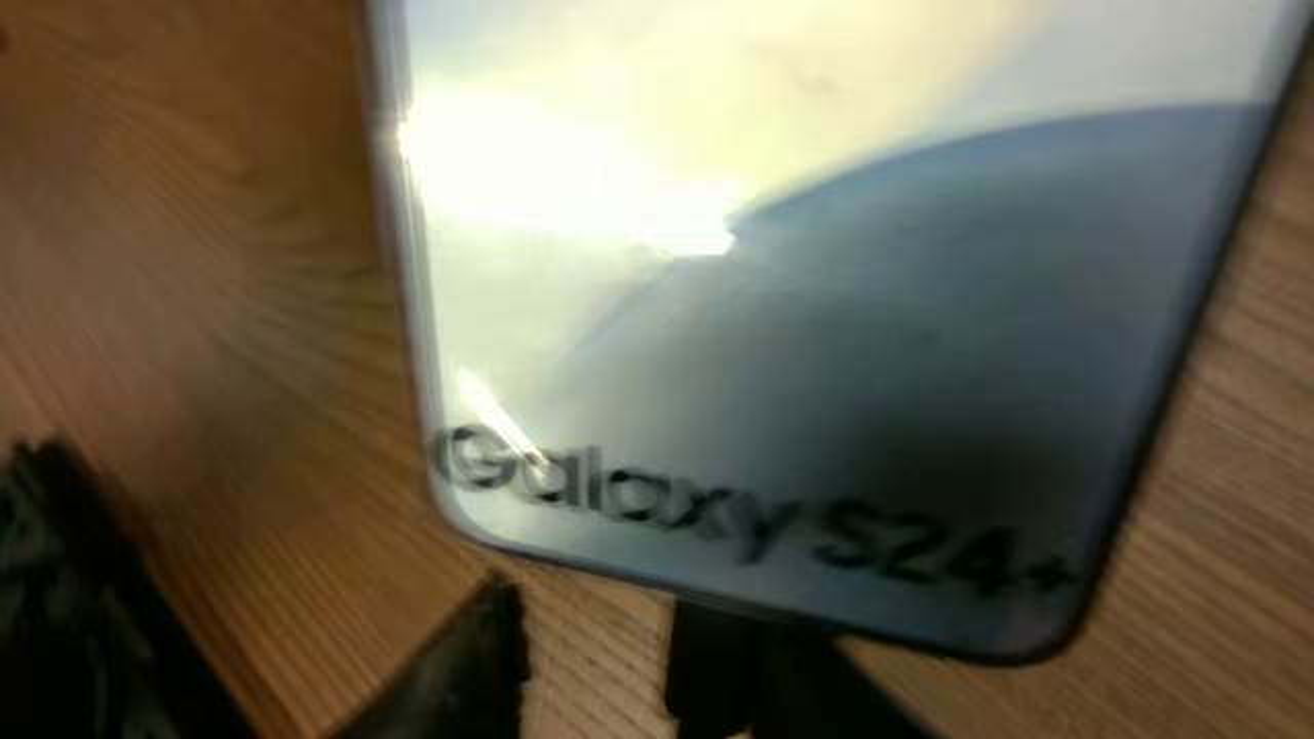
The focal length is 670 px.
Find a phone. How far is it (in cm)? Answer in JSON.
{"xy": [809, 237], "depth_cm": 5.6}
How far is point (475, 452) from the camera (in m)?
0.075
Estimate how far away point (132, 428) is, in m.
0.349
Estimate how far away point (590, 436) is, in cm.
6.9
